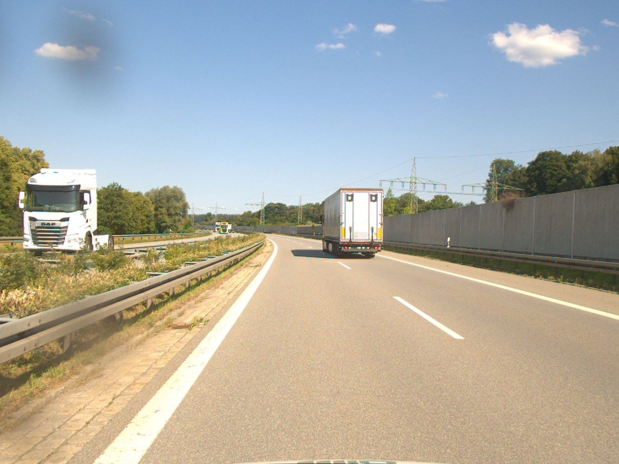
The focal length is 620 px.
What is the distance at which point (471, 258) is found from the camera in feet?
113

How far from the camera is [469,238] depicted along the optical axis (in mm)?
38947

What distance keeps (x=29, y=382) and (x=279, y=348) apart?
11.0 ft

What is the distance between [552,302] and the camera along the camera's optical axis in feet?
47.1

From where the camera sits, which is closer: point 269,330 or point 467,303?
point 269,330

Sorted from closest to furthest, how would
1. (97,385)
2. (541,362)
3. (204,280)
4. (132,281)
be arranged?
(97,385) < (541,362) < (132,281) < (204,280)

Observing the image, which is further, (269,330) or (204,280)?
(204,280)

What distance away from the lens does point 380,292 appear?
16.6m

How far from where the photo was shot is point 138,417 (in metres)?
5.28

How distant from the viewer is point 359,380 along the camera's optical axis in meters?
6.60

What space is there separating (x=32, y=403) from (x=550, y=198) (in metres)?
25.5

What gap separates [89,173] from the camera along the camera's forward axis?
30.4 meters

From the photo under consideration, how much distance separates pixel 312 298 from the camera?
14919 mm

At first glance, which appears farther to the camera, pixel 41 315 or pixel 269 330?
pixel 269 330

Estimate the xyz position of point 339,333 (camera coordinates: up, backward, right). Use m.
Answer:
(-1.49, -9.58, 0.46)

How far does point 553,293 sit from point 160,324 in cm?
1106

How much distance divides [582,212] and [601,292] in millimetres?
8161

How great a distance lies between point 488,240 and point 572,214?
10257mm

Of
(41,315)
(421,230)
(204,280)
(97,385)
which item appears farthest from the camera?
(421,230)

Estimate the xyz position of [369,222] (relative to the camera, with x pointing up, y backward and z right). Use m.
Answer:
(0.55, -35.78, 3.45)

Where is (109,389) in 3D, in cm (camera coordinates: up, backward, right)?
(-152, -636, -203)

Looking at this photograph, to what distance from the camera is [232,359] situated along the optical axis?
302 inches

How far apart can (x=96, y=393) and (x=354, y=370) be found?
278 cm
